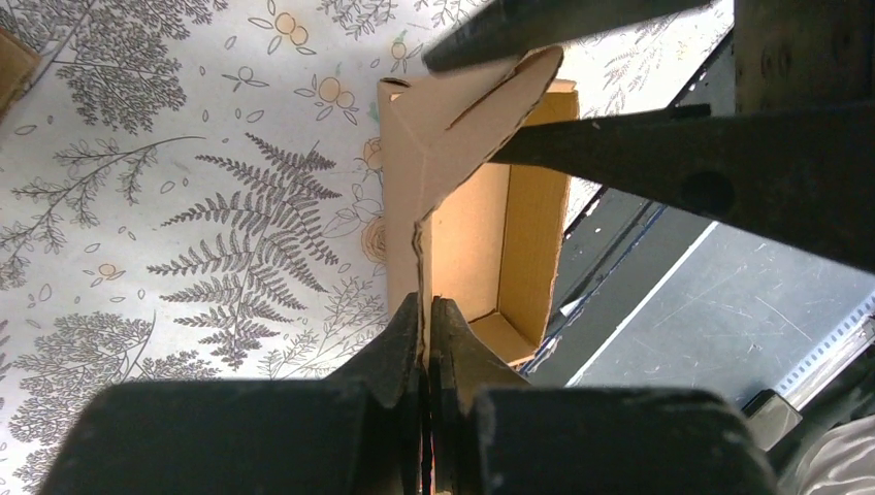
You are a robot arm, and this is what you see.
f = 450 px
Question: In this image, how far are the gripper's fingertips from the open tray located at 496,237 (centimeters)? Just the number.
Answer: 16.9

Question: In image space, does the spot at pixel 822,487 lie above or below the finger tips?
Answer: below

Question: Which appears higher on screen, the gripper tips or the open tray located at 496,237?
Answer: the open tray located at 496,237

